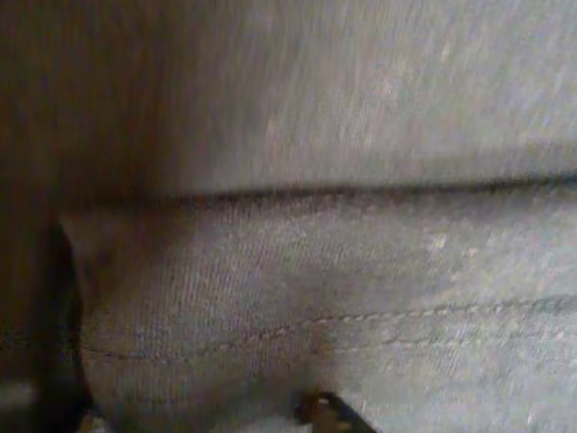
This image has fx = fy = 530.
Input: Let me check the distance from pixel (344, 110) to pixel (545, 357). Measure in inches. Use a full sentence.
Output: As the crow flies, pixel (344, 110) to pixel (545, 357) is 2.7 in.
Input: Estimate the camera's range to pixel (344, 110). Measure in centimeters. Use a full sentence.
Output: The depth of pixel (344, 110) is 8.5 cm.
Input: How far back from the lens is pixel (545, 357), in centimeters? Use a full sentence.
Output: The z-distance from the camera to pixel (545, 357) is 11.4 cm.
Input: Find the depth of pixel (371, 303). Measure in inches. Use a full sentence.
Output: Seen from the camera, pixel (371, 303) lies at a depth of 3.8 in.
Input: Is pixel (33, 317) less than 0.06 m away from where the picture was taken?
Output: no
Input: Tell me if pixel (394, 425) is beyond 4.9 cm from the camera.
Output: yes
